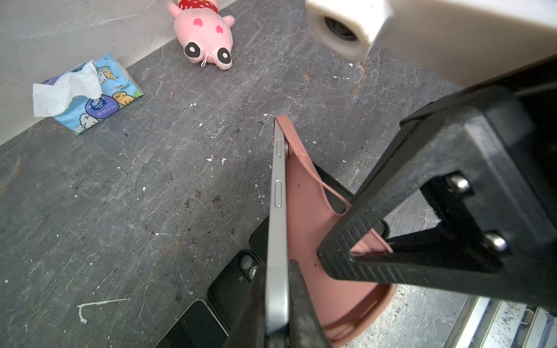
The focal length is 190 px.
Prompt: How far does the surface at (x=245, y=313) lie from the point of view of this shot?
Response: About 6.4 cm from the camera.

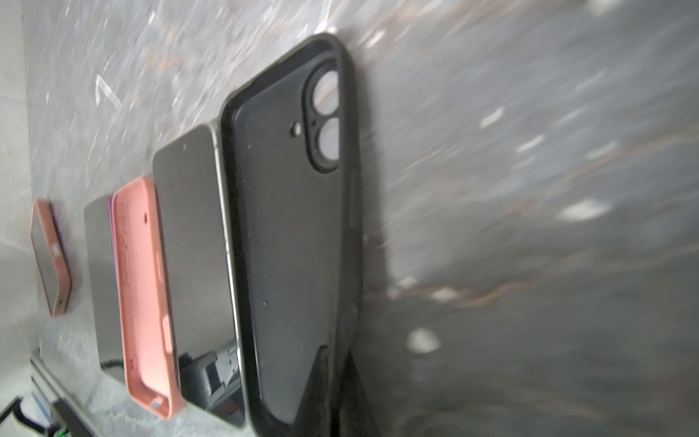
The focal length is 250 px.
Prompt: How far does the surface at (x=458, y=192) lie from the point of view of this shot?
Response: About 7.4 cm from the camera.

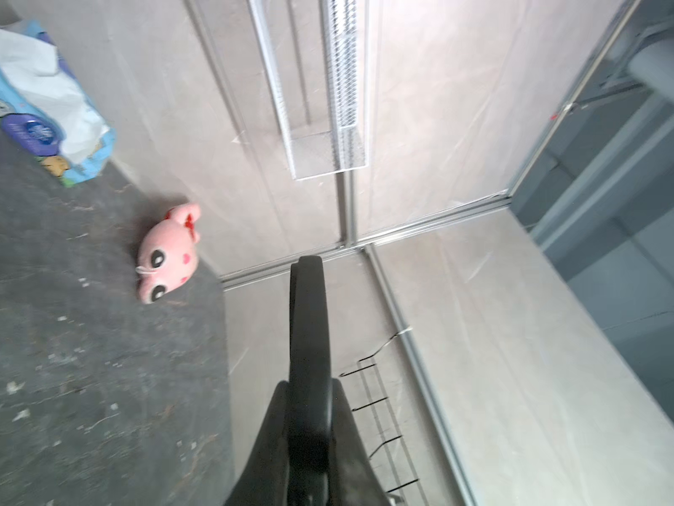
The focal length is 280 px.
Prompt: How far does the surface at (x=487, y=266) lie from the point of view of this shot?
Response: About 87.7 cm from the camera.

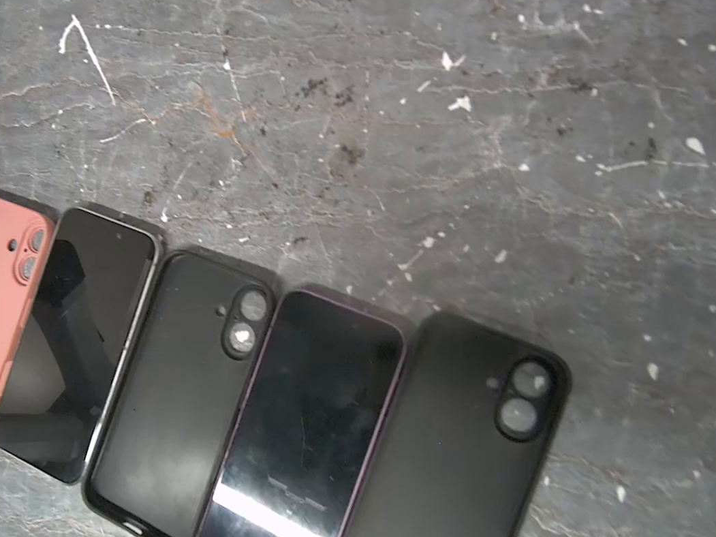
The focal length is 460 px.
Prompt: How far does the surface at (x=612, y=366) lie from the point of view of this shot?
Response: About 24.3 cm from the camera.

